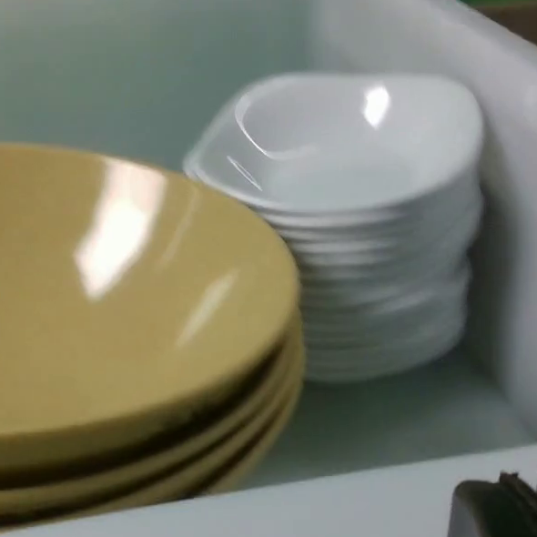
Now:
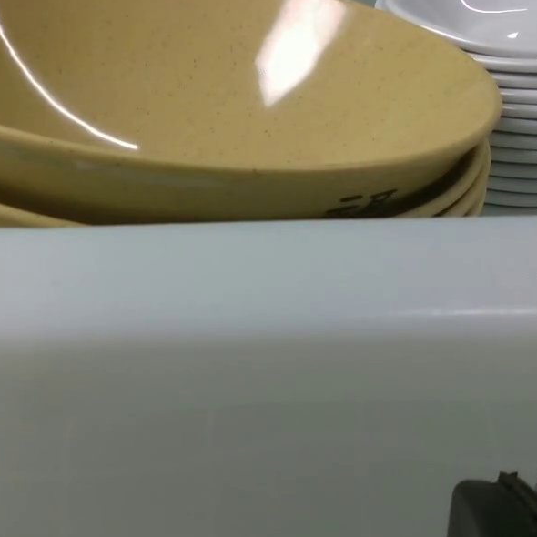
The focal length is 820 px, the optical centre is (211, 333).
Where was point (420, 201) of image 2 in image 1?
[239, 400]
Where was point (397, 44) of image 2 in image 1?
[209, 213]
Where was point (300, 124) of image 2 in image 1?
[133, 292]
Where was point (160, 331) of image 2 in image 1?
out of view
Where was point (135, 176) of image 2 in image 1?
out of view
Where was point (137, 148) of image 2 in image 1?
out of view
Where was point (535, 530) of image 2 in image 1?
on the gripper
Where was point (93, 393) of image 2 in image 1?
out of view
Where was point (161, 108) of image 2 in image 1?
out of view
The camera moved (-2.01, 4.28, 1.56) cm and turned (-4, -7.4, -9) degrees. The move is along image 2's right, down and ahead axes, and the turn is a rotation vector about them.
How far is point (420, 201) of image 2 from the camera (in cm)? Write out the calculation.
In image 1: (239, 400)
Lens distortion: small
Without the rotation = (239, 400) rotated by (4, 7.4, 9) degrees = (339, 355)
Shift in y = 355 - 201 = 154 px
Pixels from centre = 355 - 333 = 22 px
Depth = (focal length * move down - pixels from centre * move ahead) / shift = (820 * 4.28 - 22 * 1.56) / 154 = (3509.6 - 34.32) / 154 = 3475.28 / 154 = 22.6 cm
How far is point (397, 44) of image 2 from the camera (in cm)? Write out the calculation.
In image 1: (209, 213)
Lens distortion: small
Without the rotation = (209, 213) rotated by (4, 7.4, 9) degrees = (340, 162)
Shift in y = 162 - 44 = 118 px
Pixels from centre = 162 - 333 = -171 px
Depth = (focal length * move down - pixels from centre * move ahead) / shift = (820 * 4.28 - (-171) * 1.56) / 118 = (3509.6 - (-266.76)) / 118 = 3776.36 / 118 = 32.0 cm
